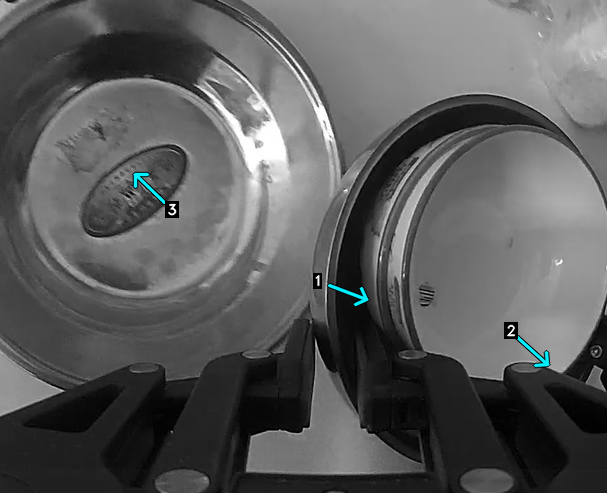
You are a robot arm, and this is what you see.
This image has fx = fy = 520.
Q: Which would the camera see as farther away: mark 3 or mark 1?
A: mark 3
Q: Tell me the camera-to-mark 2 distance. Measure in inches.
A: 6 inches
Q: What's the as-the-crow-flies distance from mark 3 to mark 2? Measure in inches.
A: 7 inches
